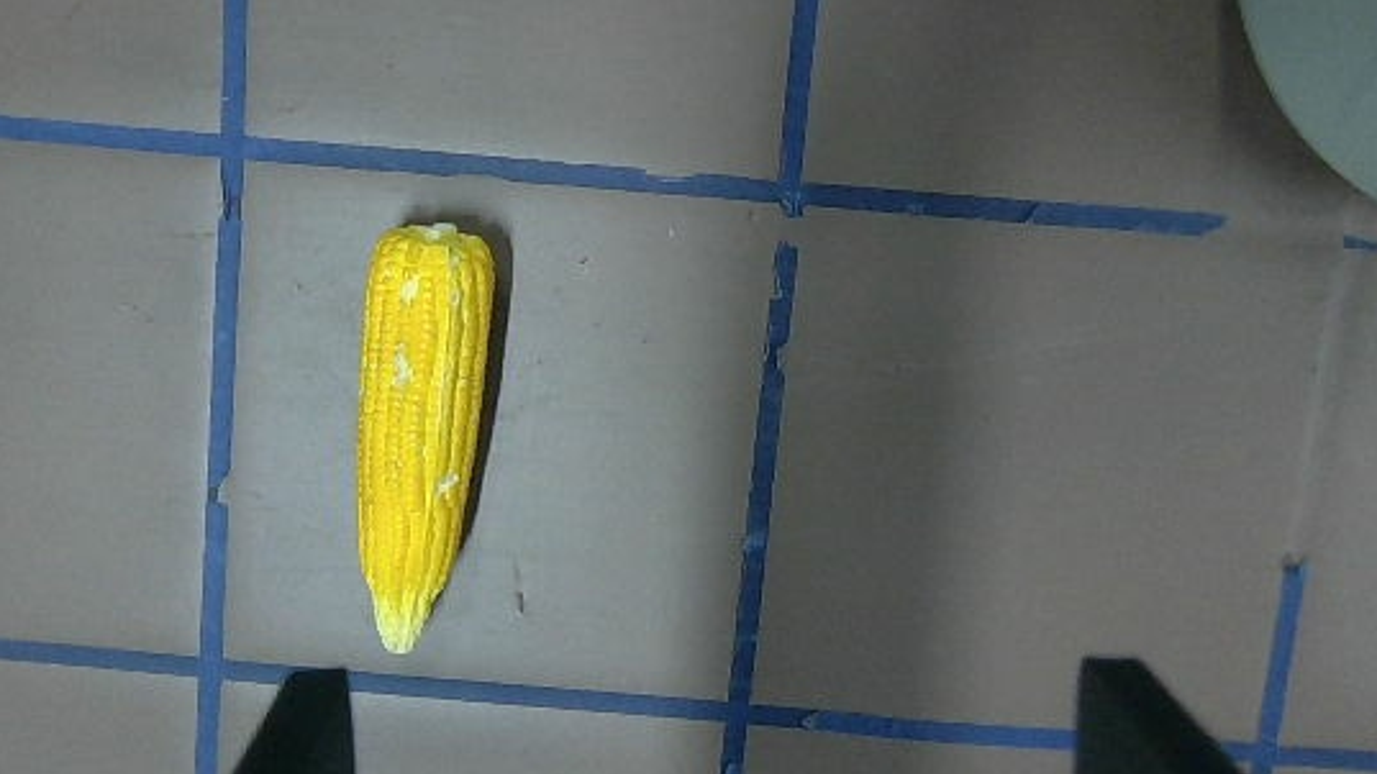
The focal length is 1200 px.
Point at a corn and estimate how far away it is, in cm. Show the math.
Pixel: (432, 275)
Opposite edges: (397, 652), (435, 226)
Apparent size = √((435 - 397)² + (652 - 226)²) = 428 px
Physical size ≈ 17.8 cm
Depth = focal length × physical size / apparent size = 1200 × 17.8 / 428 = 49.9 cm
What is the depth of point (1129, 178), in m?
0.492
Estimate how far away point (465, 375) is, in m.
0.472
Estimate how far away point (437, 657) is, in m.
0.527
